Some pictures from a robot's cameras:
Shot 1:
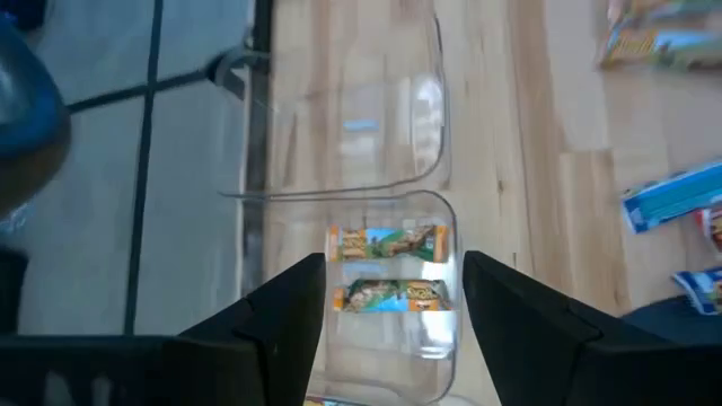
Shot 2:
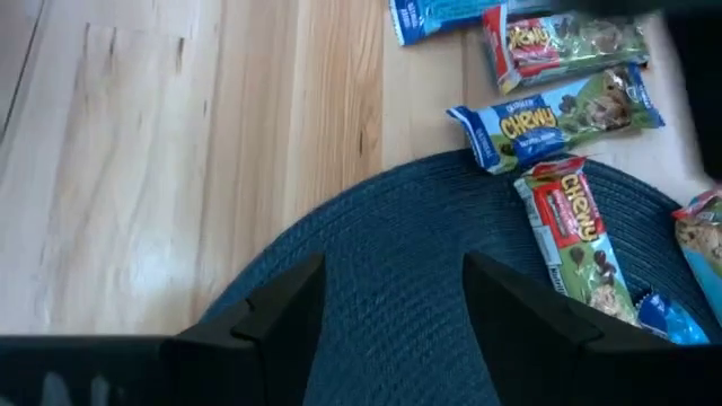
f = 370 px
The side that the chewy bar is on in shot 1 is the right.
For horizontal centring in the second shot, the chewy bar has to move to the left.
